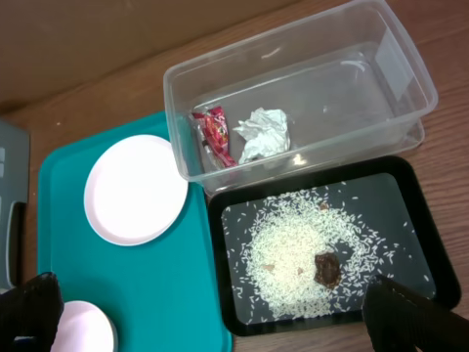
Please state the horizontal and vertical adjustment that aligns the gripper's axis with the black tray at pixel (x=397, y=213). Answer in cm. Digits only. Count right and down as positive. [24.0, 14.6]
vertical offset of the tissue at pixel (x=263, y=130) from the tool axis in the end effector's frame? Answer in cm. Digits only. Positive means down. 5.9
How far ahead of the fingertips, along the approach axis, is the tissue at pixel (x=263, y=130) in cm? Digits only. 36.5
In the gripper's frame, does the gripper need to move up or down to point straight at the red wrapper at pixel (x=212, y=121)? down
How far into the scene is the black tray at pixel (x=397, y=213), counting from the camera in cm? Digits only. 41.0
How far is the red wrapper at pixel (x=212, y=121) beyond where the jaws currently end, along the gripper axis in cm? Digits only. 42.9
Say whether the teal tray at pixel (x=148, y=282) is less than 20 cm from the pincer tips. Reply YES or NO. NO
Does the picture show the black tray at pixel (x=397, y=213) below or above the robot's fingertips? above
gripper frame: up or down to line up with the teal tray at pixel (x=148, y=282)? down
